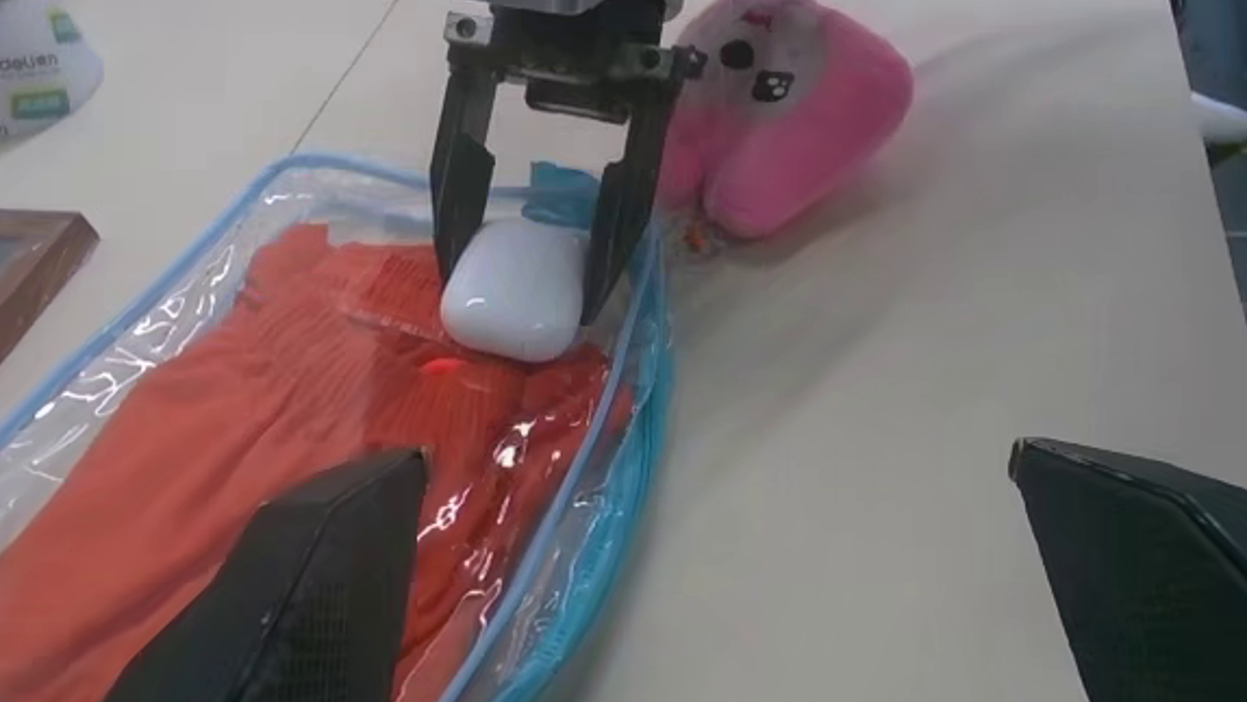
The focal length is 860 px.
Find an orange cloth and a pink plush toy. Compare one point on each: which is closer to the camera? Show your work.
Orange cloth: at (329, 366), depth ≈ 27.5 cm
Pink plush toy: at (802, 92), depth ≈ 30.5 cm
Compare the depths: 27.5 < 30.5
Closer: orange cloth
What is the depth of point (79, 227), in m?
0.404
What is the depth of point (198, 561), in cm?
23.4
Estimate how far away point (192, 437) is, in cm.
26.3
